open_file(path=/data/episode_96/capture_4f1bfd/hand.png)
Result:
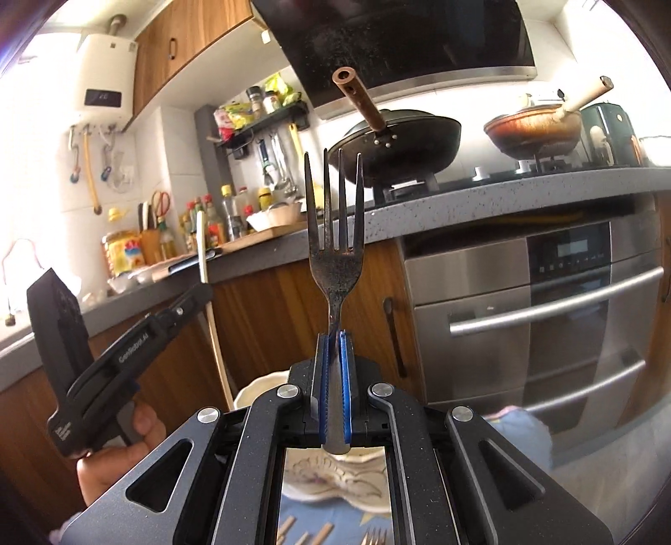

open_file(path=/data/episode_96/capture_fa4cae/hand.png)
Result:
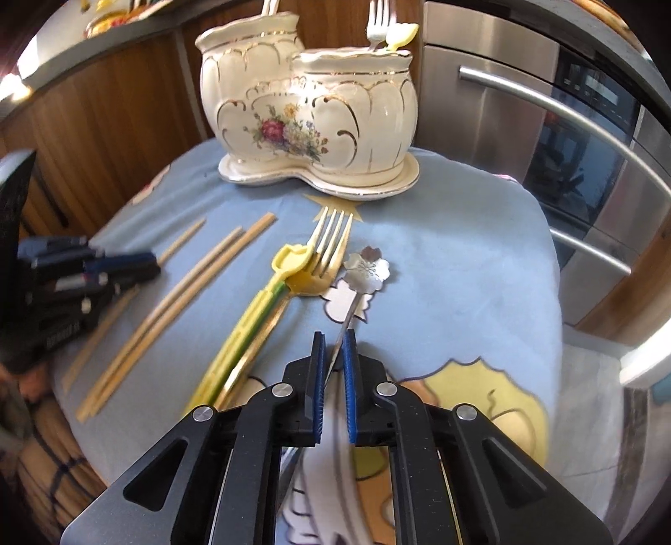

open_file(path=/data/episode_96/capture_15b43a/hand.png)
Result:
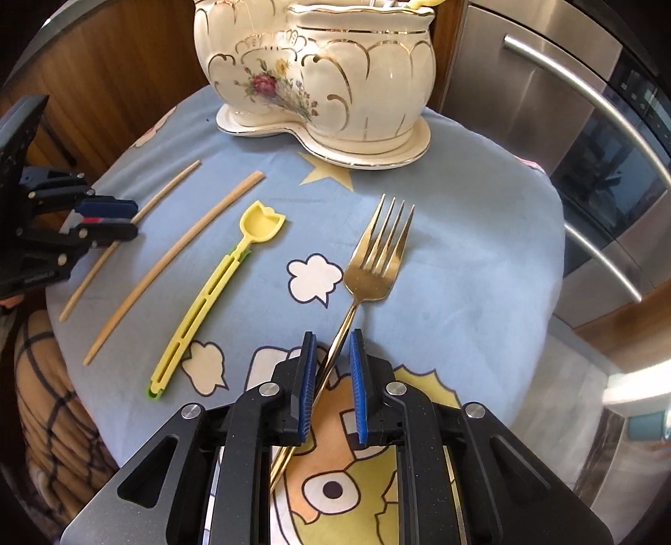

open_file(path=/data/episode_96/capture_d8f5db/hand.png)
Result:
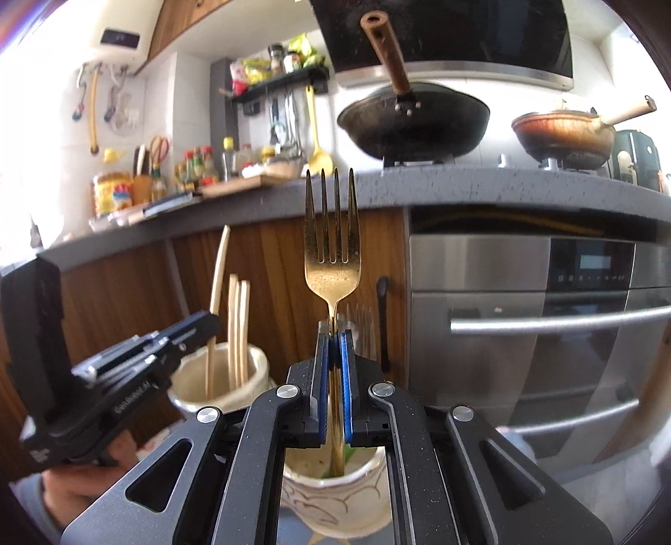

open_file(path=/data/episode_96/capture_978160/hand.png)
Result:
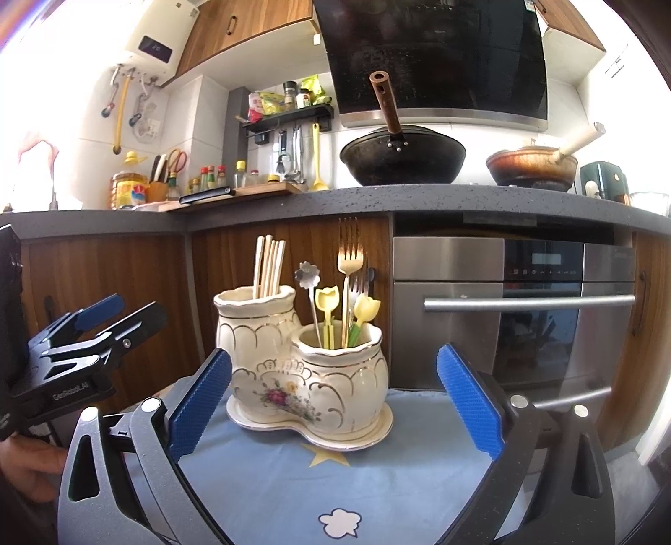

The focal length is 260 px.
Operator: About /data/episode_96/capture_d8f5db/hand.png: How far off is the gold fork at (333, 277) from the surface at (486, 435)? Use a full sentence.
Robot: The real-world distance between the surface at (486, 435) and the gold fork at (333, 277) is approximately 11.6 centimeters.
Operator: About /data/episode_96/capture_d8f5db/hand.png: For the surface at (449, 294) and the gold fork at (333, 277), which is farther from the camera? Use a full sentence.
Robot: Ranking the surface at (449, 294) and the gold fork at (333, 277) by depth, the farther comes out as the surface at (449, 294).
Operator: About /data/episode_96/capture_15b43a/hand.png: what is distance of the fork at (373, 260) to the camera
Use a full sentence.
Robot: The distance between the lens and the fork at (373, 260) is 14.5 centimeters.
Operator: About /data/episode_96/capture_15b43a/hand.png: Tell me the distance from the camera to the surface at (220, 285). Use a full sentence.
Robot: The surface at (220, 285) has a depth from the camera of 13.4 centimeters.
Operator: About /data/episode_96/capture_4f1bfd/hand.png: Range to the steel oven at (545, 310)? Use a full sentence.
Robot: The estimated depth of the steel oven at (545, 310) from the camera is 28.6 centimeters.
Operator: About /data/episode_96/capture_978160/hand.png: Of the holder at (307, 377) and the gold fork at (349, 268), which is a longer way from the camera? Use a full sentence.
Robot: Of the holder at (307, 377) and the gold fork at (349, 268), the camera is farther from the gold fork.
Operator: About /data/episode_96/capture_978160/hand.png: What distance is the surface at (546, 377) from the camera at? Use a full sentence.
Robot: Looking through the camera, the surface at (546, 377) is about 36.9 centimeters away.
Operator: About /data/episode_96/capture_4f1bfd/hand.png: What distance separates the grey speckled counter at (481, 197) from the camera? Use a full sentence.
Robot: The grey speckled counter at (481, 197) has a depth from the camera of 29.3 centimeters.
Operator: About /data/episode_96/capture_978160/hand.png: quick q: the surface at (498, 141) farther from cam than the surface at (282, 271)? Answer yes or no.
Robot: yes
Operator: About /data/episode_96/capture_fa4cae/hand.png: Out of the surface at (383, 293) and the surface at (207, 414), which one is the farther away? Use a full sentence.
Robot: When the surface at (383, 293) and the surface at (207, 414) are compared by camera distance, the farther is the surface at (383, 293).
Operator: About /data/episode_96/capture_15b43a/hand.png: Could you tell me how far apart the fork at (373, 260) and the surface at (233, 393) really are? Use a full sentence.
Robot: Going straight from the fork at (373, 260) to the surface at (233, 393) covers 10.6 centimeters.
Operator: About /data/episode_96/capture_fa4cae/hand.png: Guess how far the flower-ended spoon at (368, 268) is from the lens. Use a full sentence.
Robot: From the lens, the flower-ended spoon at (368, 268) is about 15.8 centimeters away.
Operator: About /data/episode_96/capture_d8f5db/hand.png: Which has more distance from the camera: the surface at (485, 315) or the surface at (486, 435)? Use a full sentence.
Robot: Between the surface at (486, 435) and the surface at (485, 315), the object deeper in the scene is the surface at (485, 315).
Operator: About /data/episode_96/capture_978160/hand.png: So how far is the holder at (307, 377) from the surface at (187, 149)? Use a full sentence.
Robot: The distance from the holder at (307, 377) to the surface at (187, 149) is 108.6 centimeters.
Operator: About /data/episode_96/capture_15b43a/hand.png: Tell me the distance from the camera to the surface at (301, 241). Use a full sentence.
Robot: From the lens, the surface at (301, 241) is about 15.1 centimeters away.
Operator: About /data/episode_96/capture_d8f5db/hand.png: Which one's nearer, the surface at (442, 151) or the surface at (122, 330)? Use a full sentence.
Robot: From the camera's viewpoint, the closer of the surface at (442, 151) and the surface at (122, 330) is the surface at (122, 330).
